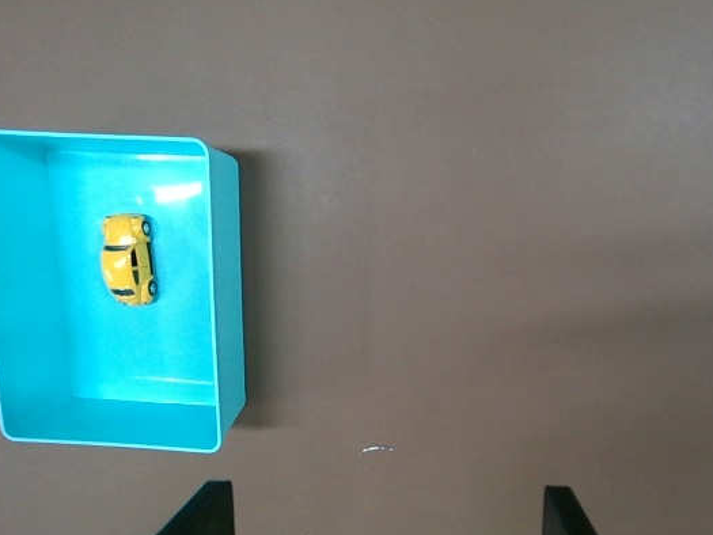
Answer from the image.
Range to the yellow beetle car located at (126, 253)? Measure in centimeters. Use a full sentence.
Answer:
The camera is separated from the yellow beetle car located at (126, 253) by 58.0 cm.
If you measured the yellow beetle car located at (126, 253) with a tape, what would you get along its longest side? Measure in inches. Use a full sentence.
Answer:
Judging from the image, the yellow beetle car located at (126, 253) is about 4.0 in long.
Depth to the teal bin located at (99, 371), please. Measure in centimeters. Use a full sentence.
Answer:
The camera is separated from the teal bin located at (99, 371) by 64.8 cm.
